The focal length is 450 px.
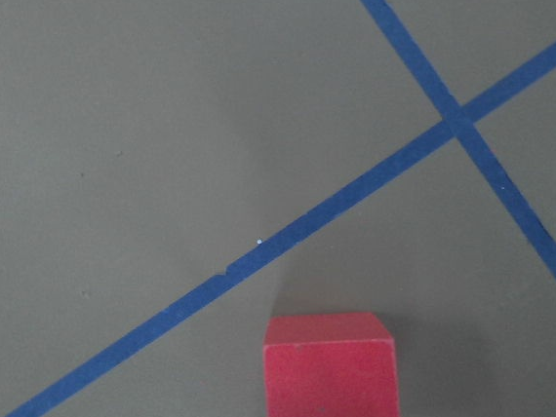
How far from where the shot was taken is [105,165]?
0.734 ft

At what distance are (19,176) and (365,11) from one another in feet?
0.620

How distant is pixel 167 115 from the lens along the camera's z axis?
8.76 inches

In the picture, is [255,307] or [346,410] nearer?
[346,410]

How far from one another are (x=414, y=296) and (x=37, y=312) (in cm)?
18.6

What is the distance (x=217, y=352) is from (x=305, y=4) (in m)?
0.175

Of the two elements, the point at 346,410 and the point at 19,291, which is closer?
the point at 346,410

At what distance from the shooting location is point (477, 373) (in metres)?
0.216

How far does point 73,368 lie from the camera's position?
22.5 centimetres

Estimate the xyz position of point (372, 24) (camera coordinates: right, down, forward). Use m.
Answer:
(0.045, -0.089, 0.218)

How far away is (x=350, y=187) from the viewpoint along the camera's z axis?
0.218 m

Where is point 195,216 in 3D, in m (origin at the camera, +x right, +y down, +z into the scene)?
(-0.040, 0.004, 0.222)

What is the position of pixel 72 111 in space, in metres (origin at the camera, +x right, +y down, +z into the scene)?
(-0.102, -0.048, 0.224)

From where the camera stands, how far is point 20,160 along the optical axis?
225mm

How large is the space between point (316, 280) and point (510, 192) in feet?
0.333

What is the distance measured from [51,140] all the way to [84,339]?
10.0cm

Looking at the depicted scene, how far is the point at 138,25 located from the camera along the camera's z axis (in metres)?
0.223

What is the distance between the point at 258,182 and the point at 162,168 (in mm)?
48

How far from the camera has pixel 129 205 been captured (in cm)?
22.3

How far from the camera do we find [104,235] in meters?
0.224
